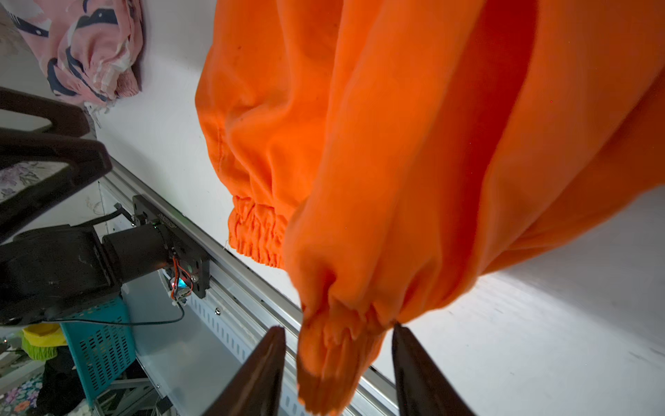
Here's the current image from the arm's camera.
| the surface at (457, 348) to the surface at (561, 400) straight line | 4.9 centimeters |
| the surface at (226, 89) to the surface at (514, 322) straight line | 21.0 centimeters |
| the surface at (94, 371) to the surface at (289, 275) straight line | 79.1 centimeters |
